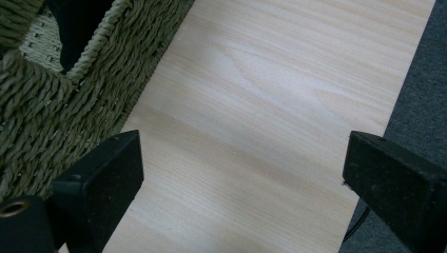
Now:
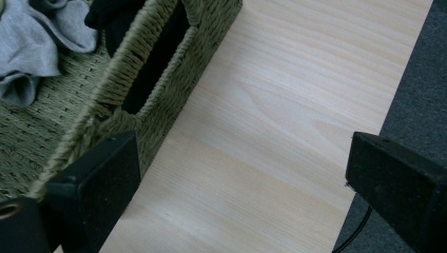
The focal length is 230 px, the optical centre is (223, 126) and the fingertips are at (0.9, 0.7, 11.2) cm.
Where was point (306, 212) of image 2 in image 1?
[305, 203]
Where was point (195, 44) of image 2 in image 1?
out of view
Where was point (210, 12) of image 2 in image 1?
out of view
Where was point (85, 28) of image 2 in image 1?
out of view
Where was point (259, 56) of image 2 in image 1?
[244, 12]
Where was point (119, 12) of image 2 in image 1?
out of view
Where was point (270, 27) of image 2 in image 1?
out of view
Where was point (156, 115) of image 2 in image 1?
[103, 80]
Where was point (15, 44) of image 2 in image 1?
out of view
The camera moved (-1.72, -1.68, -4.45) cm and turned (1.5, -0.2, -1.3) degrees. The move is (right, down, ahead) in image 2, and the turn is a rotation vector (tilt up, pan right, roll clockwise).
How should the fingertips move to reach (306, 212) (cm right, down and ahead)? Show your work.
Match in image 1: (305, 203)
Lens distortion: small
With the camera's turn undone = (305, 203) rotated by (-1.5, 0.2, 1.3) degrees = (305, 212)
Parallax in x = 305 - 306 = -1 px, too small to triangulate
Estimated depth ~ 20.6 cm
Right of the camera = (x - centre x) * depth / focal length = (306 - 223) * 20.6 / 230 = 7.4 cm
Down from the camera = (y - centre y) * depth / focal length = (212 - 126) * 20.6 / 230 = 7.7 cm
From the fingertips = (right, down, depth) - fingertips = (7.4, 7.7, 20.6) - (0.9, 0.7, 11.2) = (6.5, 7.0, 9.4) cm
Between the fingers? no
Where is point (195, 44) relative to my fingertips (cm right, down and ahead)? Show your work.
Match in image 1: out of view, so can't triangulate
Estimated depth ~ 18.5 cm
Right of the camera = (x - centre x) * depth / focal length = (195 - 223) * 18.5 / 230 = -2.3 cm
Down from the camera = (y - centre y) * depth / focal length = (44 - 126) * 18.5 / 230 = -6.6 cm
From the fingertips = (right, down, depth) - fingertips = (-2.3, -6.6, 18.5) - (0.9, 0.7, 11.2) = (-3.2, -7.3, 7.3) cm
Between the fingers? no
